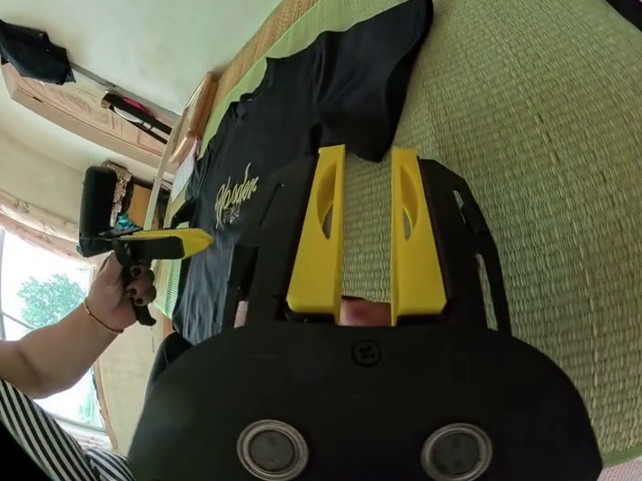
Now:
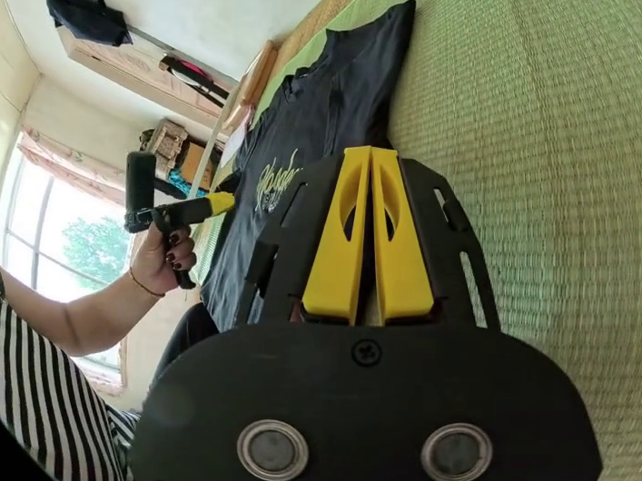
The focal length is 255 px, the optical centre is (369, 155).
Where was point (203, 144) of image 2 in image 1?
[149, 185]
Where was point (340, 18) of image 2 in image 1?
[277, 47]
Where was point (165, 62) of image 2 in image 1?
[107, 99]
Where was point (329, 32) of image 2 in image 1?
[268, 59]
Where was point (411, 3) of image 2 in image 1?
[335, 32]
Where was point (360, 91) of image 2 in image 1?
[300, 106]
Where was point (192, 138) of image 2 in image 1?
[136, 179]
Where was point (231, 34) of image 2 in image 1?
[171, 67]
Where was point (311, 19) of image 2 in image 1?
[249, 49]
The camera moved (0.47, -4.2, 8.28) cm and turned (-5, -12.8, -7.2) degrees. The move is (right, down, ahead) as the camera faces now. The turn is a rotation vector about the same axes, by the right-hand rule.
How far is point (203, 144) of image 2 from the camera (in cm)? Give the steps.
Match in image 1: (149, 185)
Lens distortion: too large to triangulate
Depth by eye ≈ 289.3 cm
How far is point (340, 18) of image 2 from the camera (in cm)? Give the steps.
Match in image 1: (277, 47)
Lens distortion: too large to triangulate
Depth by eye ≈ 62.0 cm
